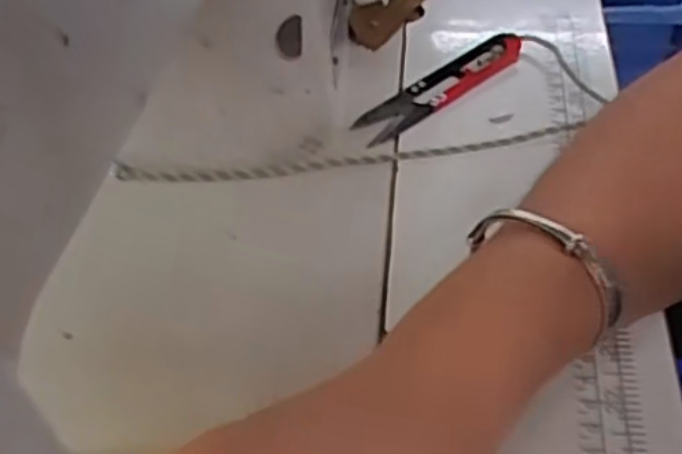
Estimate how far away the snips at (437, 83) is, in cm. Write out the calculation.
Endpoints: (357, 129), (512, 33)
Real size ≈ 9.3 cm
Apparent size = √((512 − 357)² + (129 − 33)²) = 182 px
Focal length ≈ 850 px
Distance from the camera = focal length × real size ÷ apparent size = 850 × 9.3 ÷ 182 = 43.4 cm
